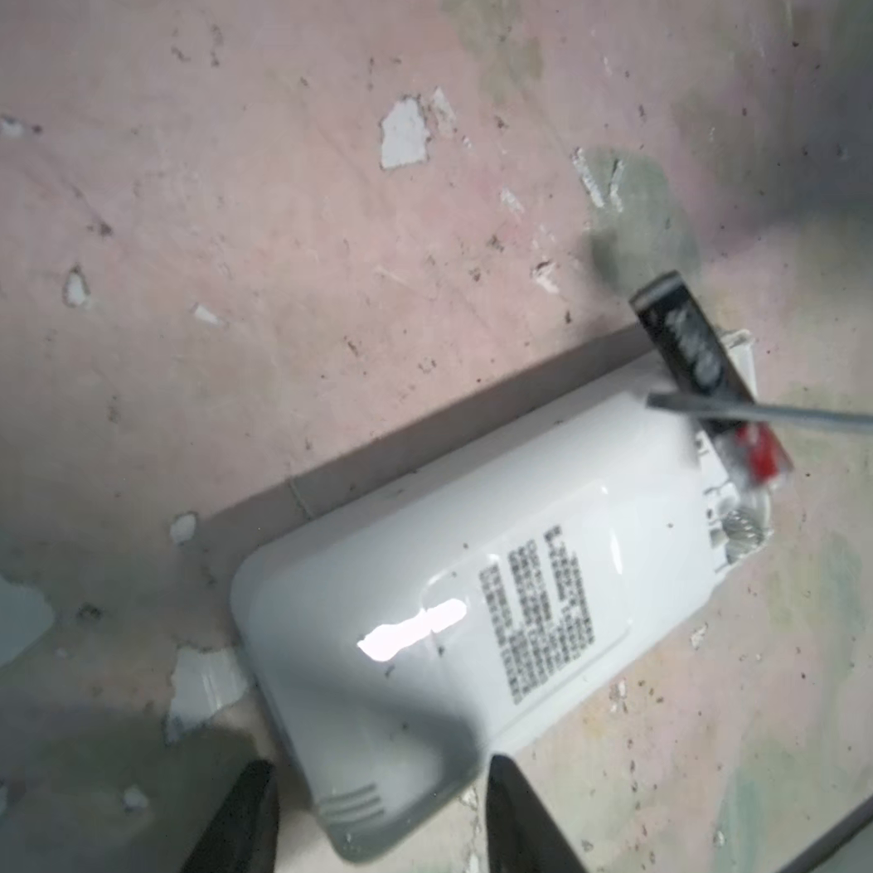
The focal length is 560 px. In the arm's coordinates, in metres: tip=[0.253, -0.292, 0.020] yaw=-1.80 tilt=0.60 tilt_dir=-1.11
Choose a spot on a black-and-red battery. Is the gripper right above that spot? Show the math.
Black-and-red battery: pixel (670, 312)
Going straight down, the gripper lands at: (369, 784)
Gap right in the picture ≈ 0.062 m
Gap up in the picture ≈ 0.075 m
Picture right, in the arm's axes = (cos(yaw), sin(yaw)) = (cos(-1.80), sin(-1.80)) = (-0.227, -0.974)
Picture up, in the arm's axes = (-sin(yaw), cos(yaw)) = (0.974, -0.227)
Move = gap right * picture right + gap up * picture up = 0.062 * (-0.227, -0.974) + 0.075 * (0.974, -0.227) = (0.059, -0.077) m
Goal = tip + move = (0.253, -0.292) + (0.059, -0.077) = (0.312, -0.369) m
Length of the move = sqrt(0.059^2 + (-0.077)^2) = 0.097 m
Lined up (within 0.02 m)? 0.097 >= 0.02, so no
